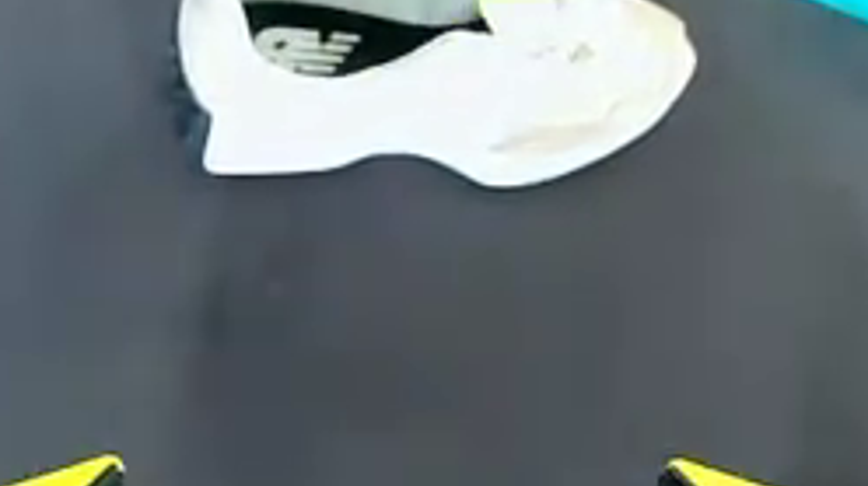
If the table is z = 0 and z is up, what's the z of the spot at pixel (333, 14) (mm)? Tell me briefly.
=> Relative to the table, the height of the spot at pixel (333, 14) is 47 mm.
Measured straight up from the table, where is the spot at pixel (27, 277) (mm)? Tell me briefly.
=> The spot at pixel (27, 277) is 0 mm above the table.
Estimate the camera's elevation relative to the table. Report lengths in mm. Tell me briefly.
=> The lens's height over the table is 369 mm.
